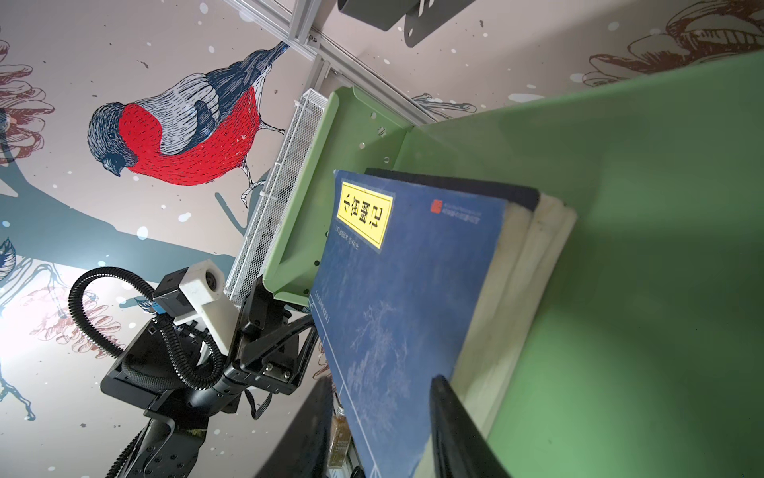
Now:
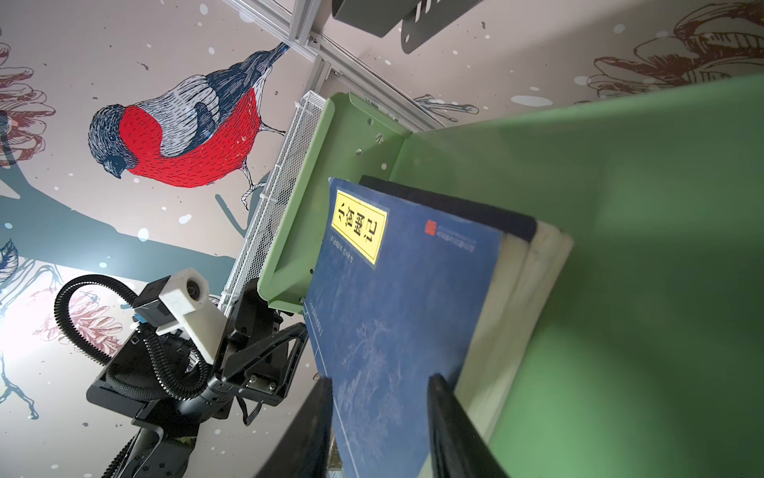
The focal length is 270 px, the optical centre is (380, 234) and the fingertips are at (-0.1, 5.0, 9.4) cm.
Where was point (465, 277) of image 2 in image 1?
[469, 250]
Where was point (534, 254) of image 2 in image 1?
[537, 224]
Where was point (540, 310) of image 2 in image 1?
[542, 290]
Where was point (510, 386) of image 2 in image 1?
[515, 366]
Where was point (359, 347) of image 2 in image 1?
[366, 329]
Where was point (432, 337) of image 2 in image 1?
[436, 311]
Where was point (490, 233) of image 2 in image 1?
[494, 203]
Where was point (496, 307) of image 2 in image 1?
[499, 277]
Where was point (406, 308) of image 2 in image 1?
[411, 286]
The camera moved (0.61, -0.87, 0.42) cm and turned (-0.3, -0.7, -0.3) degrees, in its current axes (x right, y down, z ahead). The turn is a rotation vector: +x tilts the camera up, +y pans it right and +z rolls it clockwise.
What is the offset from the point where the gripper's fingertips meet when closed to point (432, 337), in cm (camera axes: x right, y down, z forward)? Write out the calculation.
In image 1: (436, 311)
Lens distortion: small
Without the rotation = (436, 311) rotated by (0.3, 0.7, 0.3) degrees = (439, 310)
Shift in y = 310 - 337 = -27 px
Pixels from centre = 310 - 234 = 76 px
Depth = (focal length × move down - pixels from centre × move ahead) / shift = (270 × (-0.87) - 76 × 0.42) / (-27) = (-234.9 - 31.92) / (-27) = -266.82 / (-27) = 9.9 cm
Right of the camera ≈ 1.9 cm
Down from the camera ≈ 3.5 cm
From the fingertips = (right, down, depth) - fingertips = (1.9, 3.5, 9.9) - (-0.1, 5.0, 9.4) = (2.0, -1.5, 0.5) cm
Is that point where the fingertips would close? maybe
